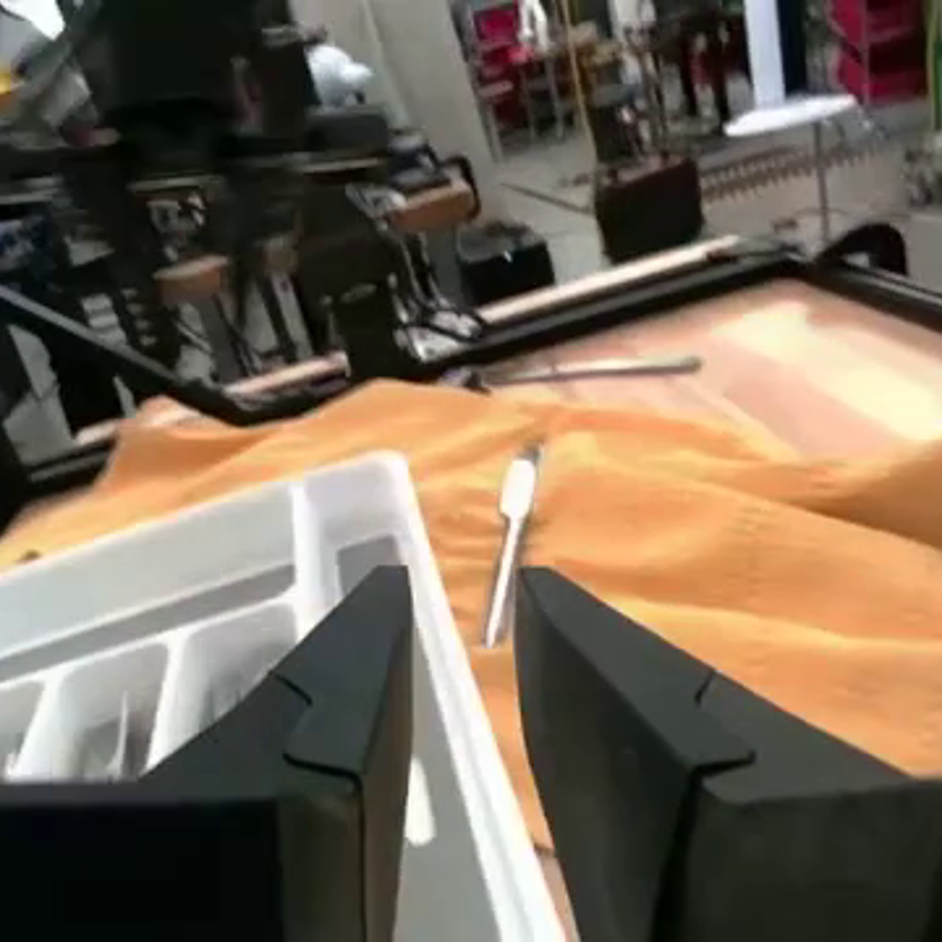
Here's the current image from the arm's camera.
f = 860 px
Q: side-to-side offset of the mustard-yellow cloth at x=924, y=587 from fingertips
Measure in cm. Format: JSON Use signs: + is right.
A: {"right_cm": 20.1}
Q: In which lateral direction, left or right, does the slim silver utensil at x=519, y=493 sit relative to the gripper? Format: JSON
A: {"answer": "right"}
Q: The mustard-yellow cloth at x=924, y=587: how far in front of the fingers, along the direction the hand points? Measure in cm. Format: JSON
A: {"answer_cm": 19.8}
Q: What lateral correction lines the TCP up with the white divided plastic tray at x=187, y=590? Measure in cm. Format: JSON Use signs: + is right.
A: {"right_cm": -12.9}
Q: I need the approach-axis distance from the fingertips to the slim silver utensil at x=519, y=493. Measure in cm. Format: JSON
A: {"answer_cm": 37.1}
